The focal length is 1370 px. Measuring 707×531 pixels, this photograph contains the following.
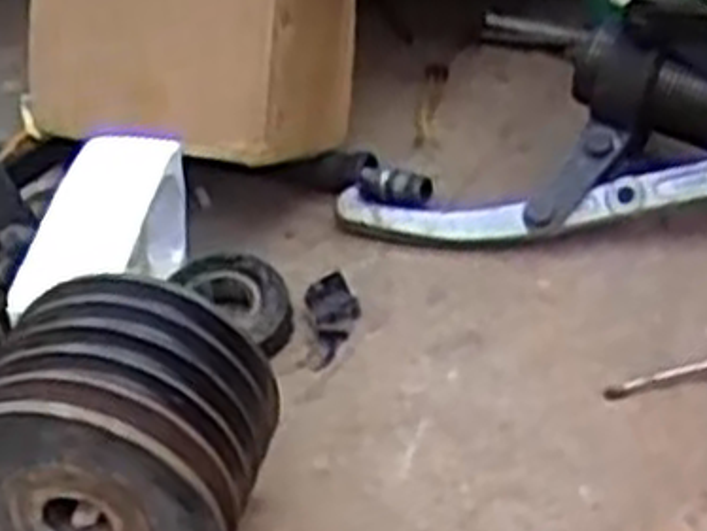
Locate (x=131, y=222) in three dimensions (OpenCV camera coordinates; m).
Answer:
(-0.182, -0.035, 1.121)

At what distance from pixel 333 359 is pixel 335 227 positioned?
0.122 meters

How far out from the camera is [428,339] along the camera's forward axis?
3.600 feet

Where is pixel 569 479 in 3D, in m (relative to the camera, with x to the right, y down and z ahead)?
(0.158, 0.156, 0.997)

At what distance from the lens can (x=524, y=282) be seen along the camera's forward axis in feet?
3.606

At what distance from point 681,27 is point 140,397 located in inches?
17.80

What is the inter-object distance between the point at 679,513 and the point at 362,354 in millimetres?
287

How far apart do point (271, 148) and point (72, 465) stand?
32.9 centimetres

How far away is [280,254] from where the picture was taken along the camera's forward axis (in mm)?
1200

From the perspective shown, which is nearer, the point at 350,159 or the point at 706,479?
the point at 706,479

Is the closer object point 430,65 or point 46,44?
point 46,44

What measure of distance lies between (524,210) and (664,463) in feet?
0.750

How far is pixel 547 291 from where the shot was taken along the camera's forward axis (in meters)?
1.088

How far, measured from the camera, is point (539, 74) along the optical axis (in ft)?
3.792

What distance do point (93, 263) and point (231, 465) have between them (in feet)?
0.876

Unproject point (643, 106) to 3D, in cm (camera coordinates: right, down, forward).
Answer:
(22.0, -12.0, 104.1)

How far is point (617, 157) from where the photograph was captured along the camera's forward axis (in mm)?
1054

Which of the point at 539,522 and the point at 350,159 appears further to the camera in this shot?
the point at 350,159

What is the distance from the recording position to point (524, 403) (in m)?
1.040

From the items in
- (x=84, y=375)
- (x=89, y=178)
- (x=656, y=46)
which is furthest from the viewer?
(x=89, y=178)

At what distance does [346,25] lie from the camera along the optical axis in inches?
44.61

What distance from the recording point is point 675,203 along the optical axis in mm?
1045

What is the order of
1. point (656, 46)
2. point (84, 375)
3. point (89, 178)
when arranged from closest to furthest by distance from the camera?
point (84, 375) < point (656, 46) < point (89, 178)
